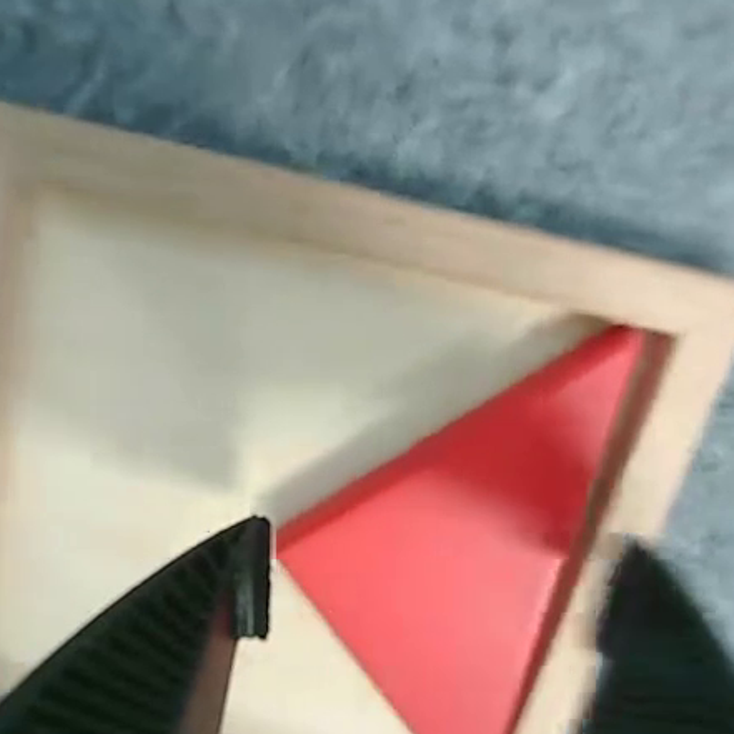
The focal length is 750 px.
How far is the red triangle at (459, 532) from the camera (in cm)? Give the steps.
True span ≈ 3.9 cm
Edges: (342, 492), (562, 568)
Span in pixels = √((562 − 342)² + (568 − 492)²) = 233 px
Depth = focal length × true span ÷ span in pixels = 750 × 3.9 ÷ 233 = 12.6 cm
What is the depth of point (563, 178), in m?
0.116
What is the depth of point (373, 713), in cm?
14.7
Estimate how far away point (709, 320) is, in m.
0.112
